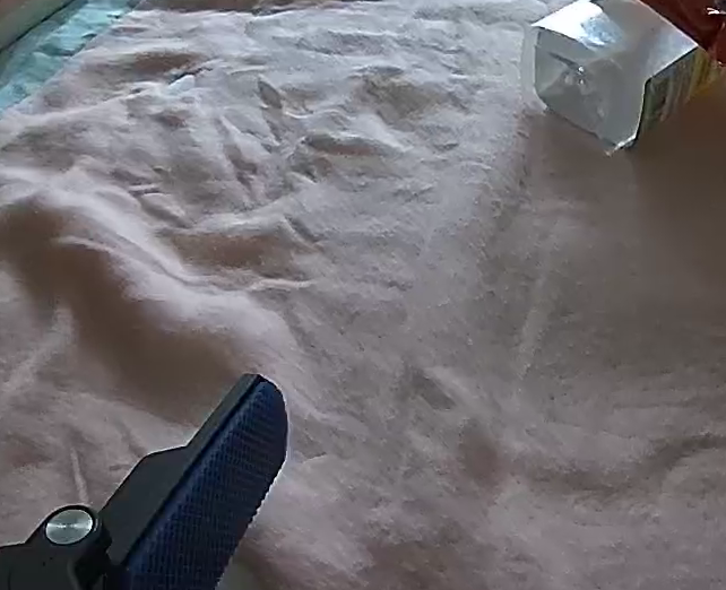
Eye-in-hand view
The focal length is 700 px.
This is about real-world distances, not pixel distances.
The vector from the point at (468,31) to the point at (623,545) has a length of 26 cm.
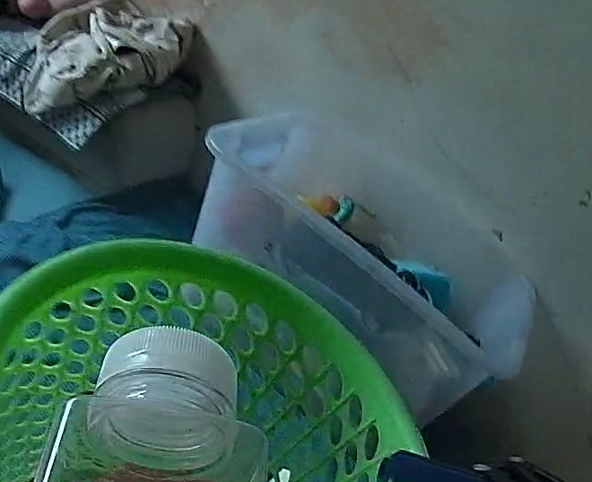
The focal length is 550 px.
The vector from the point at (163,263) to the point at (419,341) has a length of 36 cm.
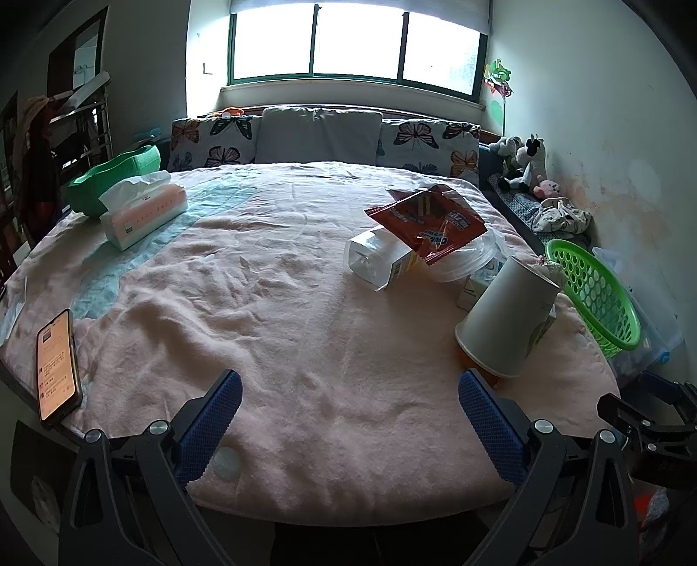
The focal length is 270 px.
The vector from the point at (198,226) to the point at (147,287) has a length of 15 cm.
